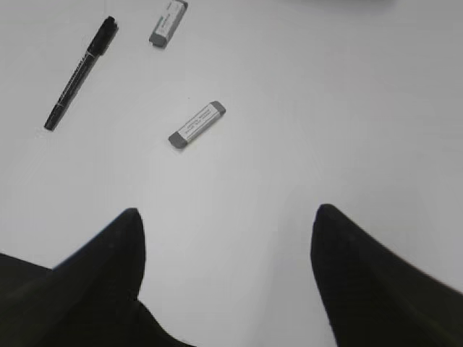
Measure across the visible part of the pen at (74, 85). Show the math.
Real size ≈ 13.7 cm
Opposite edges: (48, 129), (114, 19)
Size in pixels = sqrt((114 - 48)^2 + (129 - 19)^2) = 128 px
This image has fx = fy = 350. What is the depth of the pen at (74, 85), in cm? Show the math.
Depth = focal length * real size / size in pixels = 350 * 13.7 / 128 = 37.5 cm
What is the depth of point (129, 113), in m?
0.365
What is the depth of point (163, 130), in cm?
35.9
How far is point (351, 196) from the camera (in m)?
0.337
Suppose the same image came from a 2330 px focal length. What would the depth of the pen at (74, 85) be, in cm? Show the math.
Depth = focal length * real size / size in pixels = 2330 * 13.7 / 128 = 249.4 cm
